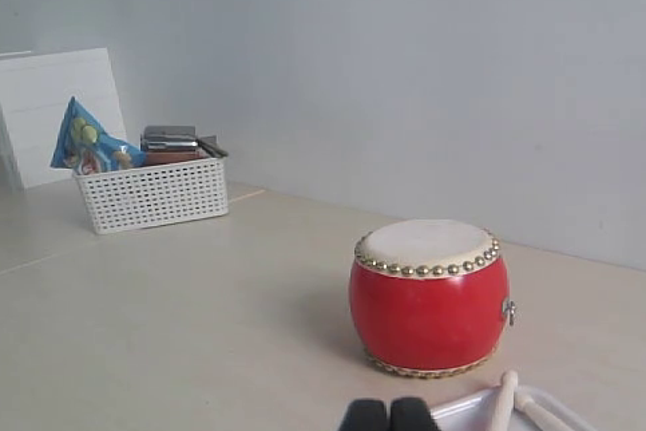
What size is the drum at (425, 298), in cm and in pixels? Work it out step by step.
Real size ≈ 13.4 cm
Endpoints: (349, 298), (508, 298)
Apparent size = 508 - 349 = 159 px
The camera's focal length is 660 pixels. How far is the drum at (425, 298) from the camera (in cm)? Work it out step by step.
Depth = focal length · real size / apparent size = 660 · 13.4 / 159 = 55.6 cm
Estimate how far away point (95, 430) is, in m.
0.521
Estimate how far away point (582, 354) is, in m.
0.576
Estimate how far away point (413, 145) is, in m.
0.893
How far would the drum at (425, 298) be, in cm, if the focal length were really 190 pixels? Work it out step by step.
Depth = focal length · real size / apparent size = 190 · 13.4 / 159 = 16.0 cm
